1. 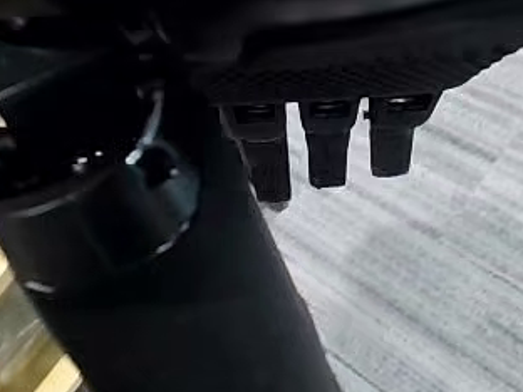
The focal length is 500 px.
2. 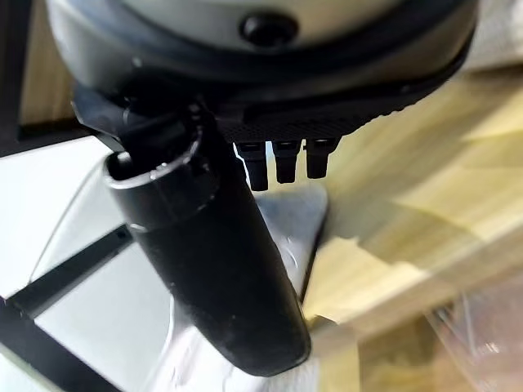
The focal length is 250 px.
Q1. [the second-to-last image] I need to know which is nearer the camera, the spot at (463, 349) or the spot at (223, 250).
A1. the spot at (223, 250)

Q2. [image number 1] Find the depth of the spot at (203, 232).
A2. 6.4 cm

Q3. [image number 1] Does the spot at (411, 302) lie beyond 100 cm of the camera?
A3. no

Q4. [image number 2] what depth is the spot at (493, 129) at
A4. 10.5 cm

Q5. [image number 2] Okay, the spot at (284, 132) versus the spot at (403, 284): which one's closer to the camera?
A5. the spot at (284, 132)

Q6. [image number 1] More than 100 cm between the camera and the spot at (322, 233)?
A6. no

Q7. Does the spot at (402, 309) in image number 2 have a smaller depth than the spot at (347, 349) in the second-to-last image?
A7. yes

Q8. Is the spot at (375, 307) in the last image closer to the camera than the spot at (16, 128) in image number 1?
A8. no

